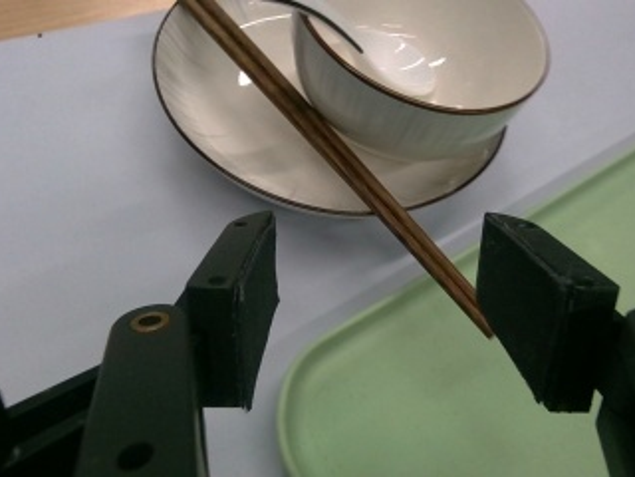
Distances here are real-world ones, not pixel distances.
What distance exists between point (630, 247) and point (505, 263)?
0.188 m

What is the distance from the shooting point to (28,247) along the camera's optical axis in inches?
7.35

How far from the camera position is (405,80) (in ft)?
0.747

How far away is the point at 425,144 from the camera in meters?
0.176

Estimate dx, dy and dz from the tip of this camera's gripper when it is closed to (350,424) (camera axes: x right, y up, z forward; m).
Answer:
(-0.002, -0.065, 0.052)

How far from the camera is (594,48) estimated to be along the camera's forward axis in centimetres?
32.1

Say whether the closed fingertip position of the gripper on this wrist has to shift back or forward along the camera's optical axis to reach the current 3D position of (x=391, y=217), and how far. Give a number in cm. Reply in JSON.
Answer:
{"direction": "forward", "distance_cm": 6.3}

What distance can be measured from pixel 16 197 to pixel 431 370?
19.8cm

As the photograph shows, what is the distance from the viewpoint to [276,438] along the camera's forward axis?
162mm

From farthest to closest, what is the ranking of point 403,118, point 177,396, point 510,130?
1. point 510,130
2. point 403,118
3. point 177,396

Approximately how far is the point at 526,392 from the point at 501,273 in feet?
0.380

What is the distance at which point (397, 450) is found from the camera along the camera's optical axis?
0.161m

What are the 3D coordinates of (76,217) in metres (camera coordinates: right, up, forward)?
(-0.108, 0.009, 0.196)

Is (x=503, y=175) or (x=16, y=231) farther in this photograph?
(x=503, y=175)

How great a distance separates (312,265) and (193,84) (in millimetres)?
116

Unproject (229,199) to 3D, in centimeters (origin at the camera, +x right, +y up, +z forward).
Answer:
(-4.3, 1.9, 21.0)

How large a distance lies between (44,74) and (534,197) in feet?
0.908

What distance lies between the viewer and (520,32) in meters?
0.200

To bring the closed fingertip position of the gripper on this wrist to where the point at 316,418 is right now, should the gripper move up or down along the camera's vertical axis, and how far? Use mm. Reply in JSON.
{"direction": "down", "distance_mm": 62}

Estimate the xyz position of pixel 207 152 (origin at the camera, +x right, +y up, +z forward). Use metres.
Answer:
(-0.050, 0.039, 0.198)

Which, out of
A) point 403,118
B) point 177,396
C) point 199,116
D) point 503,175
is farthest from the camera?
point 503,175

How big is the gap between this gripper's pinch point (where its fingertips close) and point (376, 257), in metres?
0.095

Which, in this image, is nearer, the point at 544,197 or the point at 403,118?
the point at 403,118

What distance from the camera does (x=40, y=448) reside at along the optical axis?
62 millimetres

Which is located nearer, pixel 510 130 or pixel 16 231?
pixel 16 231

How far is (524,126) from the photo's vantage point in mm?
266

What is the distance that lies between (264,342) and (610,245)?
21.6cm
